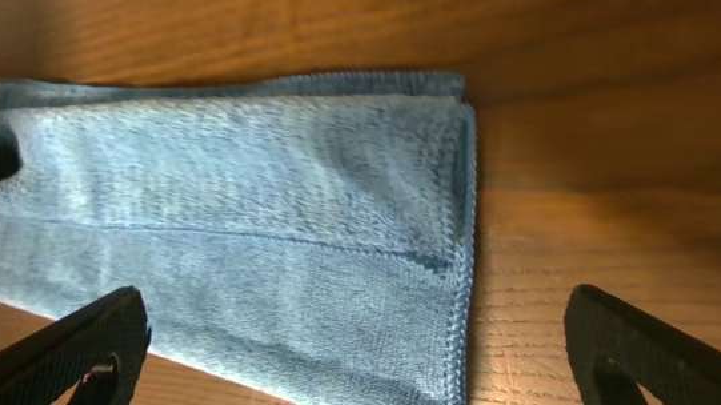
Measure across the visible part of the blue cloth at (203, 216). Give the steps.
Physical size: about 12.0 cm
Edges: (203, 88), (203, 369)
Size in the image = 369 - 88 = 281 px
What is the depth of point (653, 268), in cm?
12.3
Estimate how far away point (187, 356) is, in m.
0.183
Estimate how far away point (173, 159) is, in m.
0.182
